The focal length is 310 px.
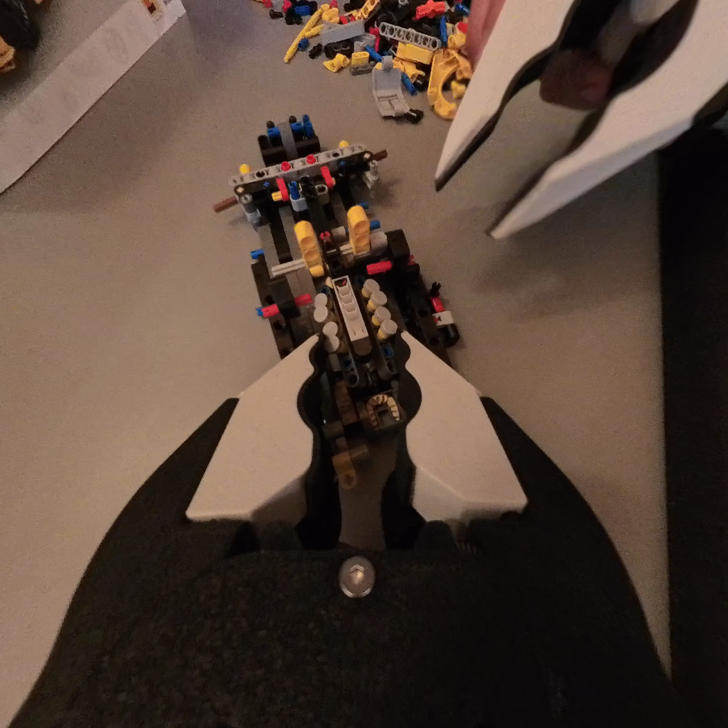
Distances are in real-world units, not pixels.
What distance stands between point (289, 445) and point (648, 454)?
189mm

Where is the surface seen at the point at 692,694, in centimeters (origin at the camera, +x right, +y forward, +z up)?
(12.9, 12.0, -13.0)

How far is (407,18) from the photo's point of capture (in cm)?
26.2

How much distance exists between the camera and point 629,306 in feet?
0.630

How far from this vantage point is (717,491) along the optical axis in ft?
0.459

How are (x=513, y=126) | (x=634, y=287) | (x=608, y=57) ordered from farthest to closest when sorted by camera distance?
(x=513, y=126), (x=634, y=287), (x=608, y=57)

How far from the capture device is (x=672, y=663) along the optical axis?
12.8cm

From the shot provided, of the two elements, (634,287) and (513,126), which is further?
(513,126)

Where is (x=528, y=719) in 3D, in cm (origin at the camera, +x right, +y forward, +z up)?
(2.0, 3.7, -4.3)

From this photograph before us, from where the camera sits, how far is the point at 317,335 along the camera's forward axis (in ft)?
0.417

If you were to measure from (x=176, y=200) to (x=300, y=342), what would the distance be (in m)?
0.150

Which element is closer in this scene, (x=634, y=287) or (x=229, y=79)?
(x=634, y=287)

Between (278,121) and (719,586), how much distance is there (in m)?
0.375

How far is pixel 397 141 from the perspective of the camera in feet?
0.783

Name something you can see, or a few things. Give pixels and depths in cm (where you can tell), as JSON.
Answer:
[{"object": "grey table", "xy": [118, 315], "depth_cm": 17.8}, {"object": "long brick-built car chassis", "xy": [327, 252]}]

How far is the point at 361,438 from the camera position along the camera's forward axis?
14.4 cm

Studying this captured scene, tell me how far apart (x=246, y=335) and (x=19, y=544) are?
0.444 feet

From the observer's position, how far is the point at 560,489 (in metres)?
0.068
